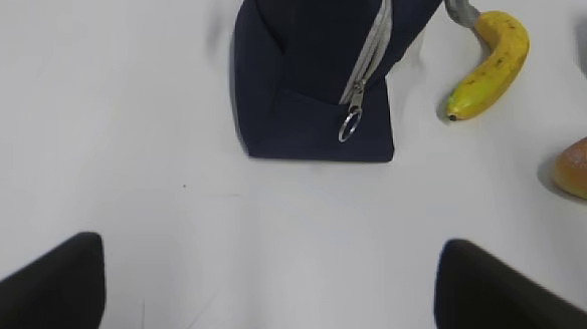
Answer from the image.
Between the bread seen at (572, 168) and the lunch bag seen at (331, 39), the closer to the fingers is the lunch bag.
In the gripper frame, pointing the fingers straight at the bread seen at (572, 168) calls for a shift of 10.5 inches right and 3.9 inches down.
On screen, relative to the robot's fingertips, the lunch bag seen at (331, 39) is higher.
